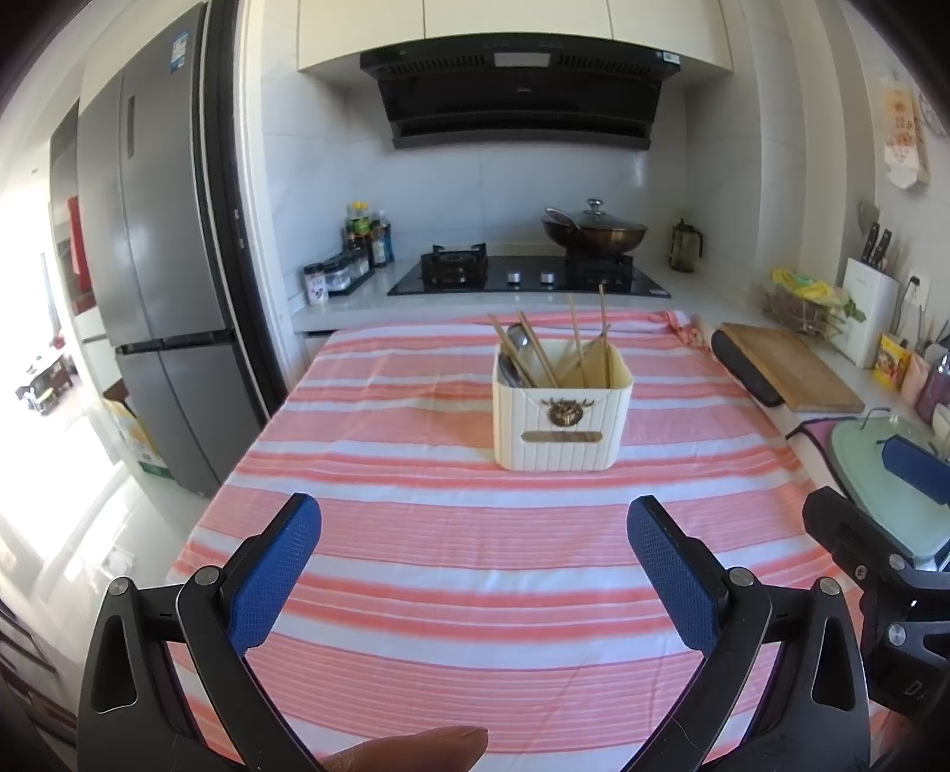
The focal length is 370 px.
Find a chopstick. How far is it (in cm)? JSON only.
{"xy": [569, 296], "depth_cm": 84.9}
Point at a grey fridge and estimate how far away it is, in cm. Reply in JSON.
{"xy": [173, 304], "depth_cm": 80.5}
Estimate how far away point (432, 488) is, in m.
0.43
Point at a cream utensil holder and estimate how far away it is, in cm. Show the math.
Pixel: (572, 427)
Edge pixels: (493, 405), (628, 405)
Size in the image = 628 - 493 = 135 px
Real size ≈ 15.5 cm
Distance = focal length × real size / size in the image = 370 × 15.5 / 135 = 42.5 cm
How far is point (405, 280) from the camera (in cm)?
102.4
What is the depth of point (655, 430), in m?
0.49
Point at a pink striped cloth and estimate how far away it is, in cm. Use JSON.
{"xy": [460, 591], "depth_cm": 31.7}
